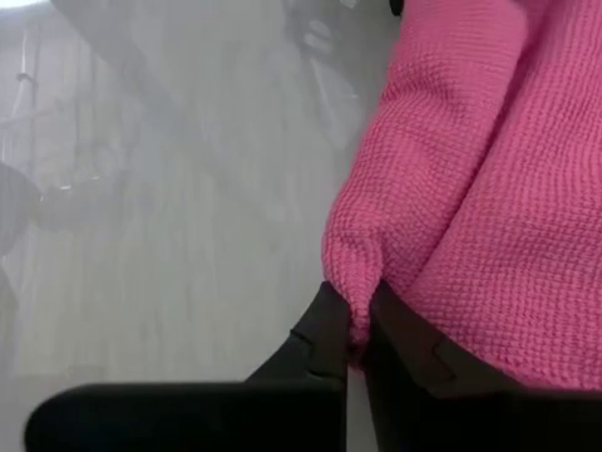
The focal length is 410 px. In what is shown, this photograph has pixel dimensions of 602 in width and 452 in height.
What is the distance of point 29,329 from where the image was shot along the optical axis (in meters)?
0.138

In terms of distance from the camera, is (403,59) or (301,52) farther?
(301,52)

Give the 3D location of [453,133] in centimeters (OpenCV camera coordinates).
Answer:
(4.2, -2.5, 10.9)

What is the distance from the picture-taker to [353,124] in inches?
5.27

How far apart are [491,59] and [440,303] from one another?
0.241 feet

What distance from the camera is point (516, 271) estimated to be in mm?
97

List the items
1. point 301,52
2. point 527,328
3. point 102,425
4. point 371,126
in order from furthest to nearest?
point 301,52
point 371,126
point 527,328
point 102,425

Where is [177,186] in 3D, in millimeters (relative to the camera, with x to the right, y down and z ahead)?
(-43, -14, 143)

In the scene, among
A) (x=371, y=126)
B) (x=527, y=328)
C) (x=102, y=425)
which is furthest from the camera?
(x=371, y=126)

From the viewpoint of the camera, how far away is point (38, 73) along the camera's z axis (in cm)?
18.4

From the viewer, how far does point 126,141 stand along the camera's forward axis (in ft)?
0.514

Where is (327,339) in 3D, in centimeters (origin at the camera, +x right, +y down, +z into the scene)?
(0.5, 2.0, 7.1)

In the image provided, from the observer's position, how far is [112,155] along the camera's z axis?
0.512ft

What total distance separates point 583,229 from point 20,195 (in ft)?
0.624

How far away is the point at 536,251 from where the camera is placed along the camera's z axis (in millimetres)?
98

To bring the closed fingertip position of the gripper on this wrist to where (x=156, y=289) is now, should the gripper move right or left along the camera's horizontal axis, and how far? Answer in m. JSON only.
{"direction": "left", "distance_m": 0.062}

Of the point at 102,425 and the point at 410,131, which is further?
the point at 410,131

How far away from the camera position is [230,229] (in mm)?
131

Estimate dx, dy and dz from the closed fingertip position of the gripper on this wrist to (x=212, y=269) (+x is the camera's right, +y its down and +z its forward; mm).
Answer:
(-44, -5, 20)

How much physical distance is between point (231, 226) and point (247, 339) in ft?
0.119

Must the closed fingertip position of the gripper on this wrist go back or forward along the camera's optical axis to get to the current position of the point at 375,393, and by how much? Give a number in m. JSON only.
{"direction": "back", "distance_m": 0.024}

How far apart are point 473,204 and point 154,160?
11.0 centimetres

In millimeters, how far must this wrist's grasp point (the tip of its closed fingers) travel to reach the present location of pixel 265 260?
33

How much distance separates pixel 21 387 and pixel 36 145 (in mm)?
93

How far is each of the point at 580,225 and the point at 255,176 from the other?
9.5cm

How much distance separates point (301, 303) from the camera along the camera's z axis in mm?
117

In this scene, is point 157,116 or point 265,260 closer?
point 265,260
